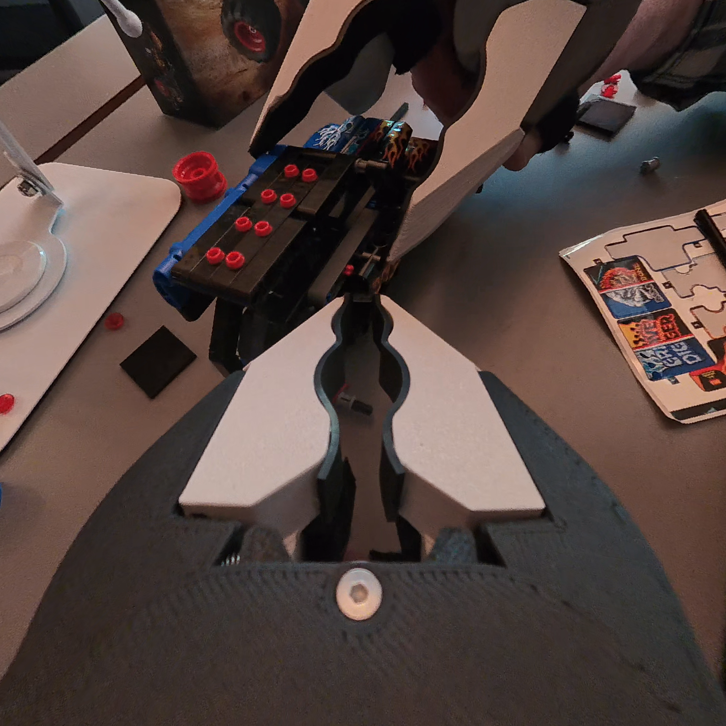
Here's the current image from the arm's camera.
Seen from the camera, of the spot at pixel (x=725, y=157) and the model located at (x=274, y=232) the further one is the spot at pixel (x=725, y=157).
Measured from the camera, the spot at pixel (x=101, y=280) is 23.7 cm away.
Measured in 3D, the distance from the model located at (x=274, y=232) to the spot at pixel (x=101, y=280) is 18.3 cm.
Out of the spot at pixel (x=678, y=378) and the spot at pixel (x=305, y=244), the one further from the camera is the spot at pixel (x=678, y=378).
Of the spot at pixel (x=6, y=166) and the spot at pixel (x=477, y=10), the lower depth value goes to the spot at pixel (x=477, y=10).
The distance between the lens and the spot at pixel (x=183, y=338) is 21.5 cm.
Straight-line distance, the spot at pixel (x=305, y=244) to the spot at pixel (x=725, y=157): 27.4 cm.
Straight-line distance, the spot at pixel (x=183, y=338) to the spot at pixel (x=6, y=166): 27.8 cm.
